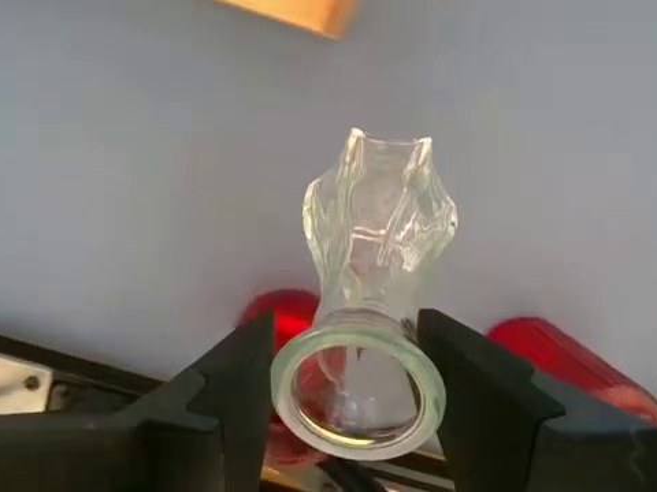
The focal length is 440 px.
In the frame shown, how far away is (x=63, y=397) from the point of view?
256 mm

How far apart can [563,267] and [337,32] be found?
0.20 metres

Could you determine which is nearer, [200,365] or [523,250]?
[200,365]

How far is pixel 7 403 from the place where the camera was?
0.25m

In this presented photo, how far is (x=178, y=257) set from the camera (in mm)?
266

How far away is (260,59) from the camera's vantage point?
0.25 meters

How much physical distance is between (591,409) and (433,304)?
0.752ft

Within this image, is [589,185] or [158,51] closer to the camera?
[158,51]

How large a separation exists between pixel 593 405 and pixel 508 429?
0.01 m

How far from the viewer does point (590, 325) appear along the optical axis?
0.997ft

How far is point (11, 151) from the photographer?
24.2cm

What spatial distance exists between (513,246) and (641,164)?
0.09 metres

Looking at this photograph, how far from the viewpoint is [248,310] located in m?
0.27

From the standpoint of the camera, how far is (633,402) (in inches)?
8.23

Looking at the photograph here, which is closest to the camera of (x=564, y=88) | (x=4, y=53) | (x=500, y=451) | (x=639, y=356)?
(x=500, y=451)

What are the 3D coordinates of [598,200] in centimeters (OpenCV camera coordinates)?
(16.9, -2.9, 28.5)

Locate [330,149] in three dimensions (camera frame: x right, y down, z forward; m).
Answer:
(0.001, -0.056, 0.261)
